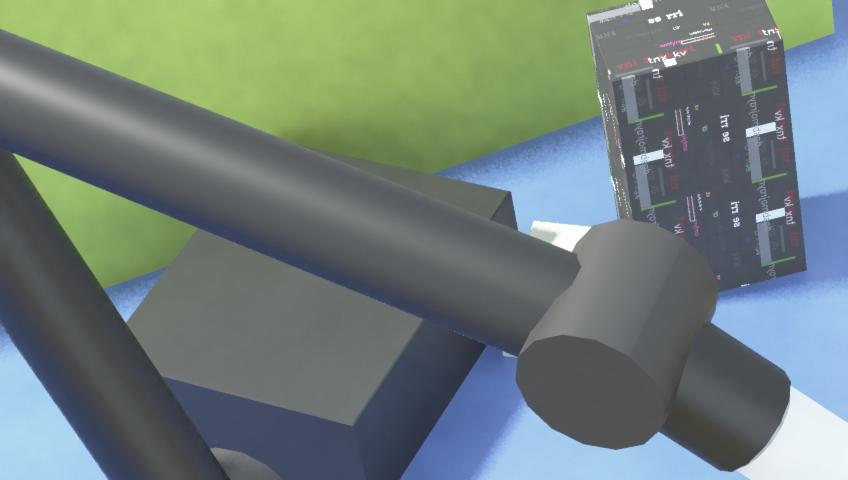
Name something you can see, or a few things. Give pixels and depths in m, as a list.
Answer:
- box (702, 130): 1.690 m

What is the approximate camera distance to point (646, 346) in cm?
124.6

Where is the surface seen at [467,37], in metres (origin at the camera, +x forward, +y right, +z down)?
(1.827, 0.025, -0.115)

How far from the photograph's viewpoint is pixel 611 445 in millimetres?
1279

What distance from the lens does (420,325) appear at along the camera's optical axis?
1.68 m

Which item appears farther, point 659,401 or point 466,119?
point 466,119

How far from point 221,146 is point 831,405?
0.49 m

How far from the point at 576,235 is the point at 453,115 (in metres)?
0.13

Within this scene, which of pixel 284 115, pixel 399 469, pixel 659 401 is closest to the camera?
pixel 659 401

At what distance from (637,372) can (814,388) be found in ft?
1.57

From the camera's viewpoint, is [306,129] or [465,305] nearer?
[465,305]

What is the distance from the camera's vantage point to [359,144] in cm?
184.8

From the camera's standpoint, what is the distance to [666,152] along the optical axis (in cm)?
169.5

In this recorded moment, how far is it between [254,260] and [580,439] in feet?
1.60

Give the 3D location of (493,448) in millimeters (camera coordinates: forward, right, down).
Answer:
(1707, 37, 111)

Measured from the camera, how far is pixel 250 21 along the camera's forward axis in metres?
1.77

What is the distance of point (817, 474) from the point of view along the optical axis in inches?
51.02

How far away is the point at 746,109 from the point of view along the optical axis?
1.69 metres
